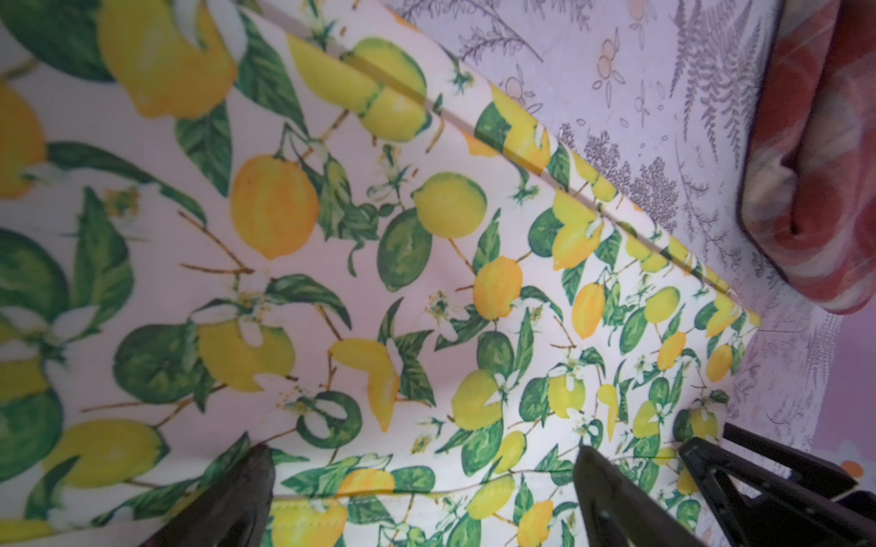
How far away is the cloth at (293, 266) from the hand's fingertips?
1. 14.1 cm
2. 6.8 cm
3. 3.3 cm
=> 2
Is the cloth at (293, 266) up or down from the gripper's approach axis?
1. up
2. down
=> 1
